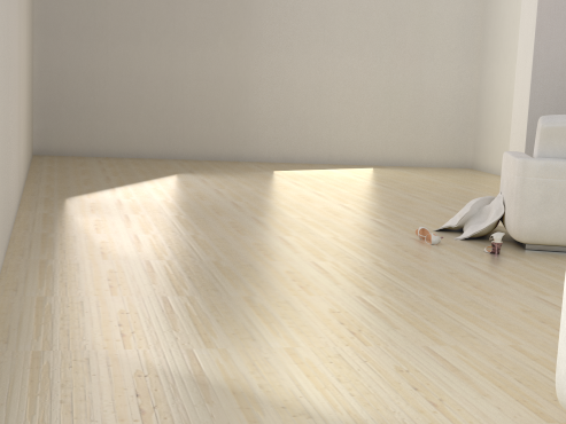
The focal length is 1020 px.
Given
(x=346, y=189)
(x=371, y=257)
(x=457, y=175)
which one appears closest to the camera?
(x=371, y=257)

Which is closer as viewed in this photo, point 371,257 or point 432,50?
point 371,257

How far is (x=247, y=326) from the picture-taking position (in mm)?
4046

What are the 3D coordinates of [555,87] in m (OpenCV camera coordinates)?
(2.61, -1.19, 9.80)

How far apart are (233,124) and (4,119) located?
717cm

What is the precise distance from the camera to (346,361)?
3.59 m

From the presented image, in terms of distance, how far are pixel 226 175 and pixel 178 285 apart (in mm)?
5650

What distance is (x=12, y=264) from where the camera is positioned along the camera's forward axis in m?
5.12

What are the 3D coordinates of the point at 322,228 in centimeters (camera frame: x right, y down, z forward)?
(27, 11, 690)

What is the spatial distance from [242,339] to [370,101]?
29.6 feet

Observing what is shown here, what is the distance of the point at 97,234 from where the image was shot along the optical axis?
620cm

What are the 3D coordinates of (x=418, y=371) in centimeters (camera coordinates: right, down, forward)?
(47, 55, 350)

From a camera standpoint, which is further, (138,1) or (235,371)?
(138,1)

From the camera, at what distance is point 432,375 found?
136 inches

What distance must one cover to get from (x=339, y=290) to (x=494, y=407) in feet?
5.78

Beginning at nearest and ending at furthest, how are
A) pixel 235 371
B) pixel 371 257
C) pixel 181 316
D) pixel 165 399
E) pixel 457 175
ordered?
pixel 165 399 < pixel 235 371 < pixel 181 316 < pixel 371 257 < pixel 457 175

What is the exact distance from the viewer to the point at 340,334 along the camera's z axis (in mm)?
3985

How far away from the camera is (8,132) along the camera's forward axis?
5.65 m

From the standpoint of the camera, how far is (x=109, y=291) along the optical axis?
4576mm

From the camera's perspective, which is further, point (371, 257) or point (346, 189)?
point (346, 189)

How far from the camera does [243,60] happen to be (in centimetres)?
1216

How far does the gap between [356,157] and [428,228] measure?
5.52 metres

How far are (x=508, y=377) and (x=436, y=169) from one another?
9280 millimetres
